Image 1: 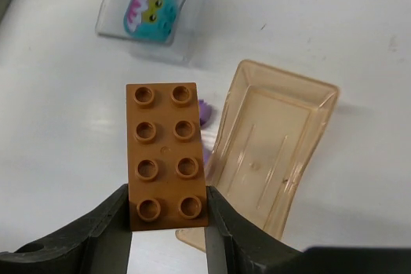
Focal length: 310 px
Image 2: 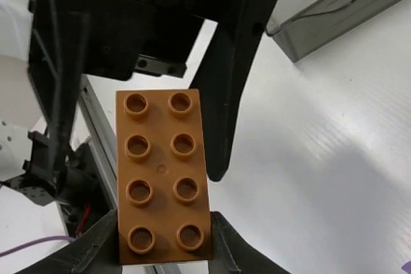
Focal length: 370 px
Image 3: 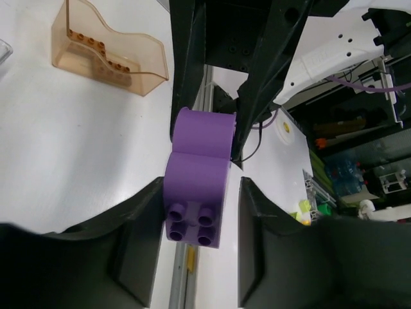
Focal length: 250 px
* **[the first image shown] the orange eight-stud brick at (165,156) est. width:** 3.1 cm.
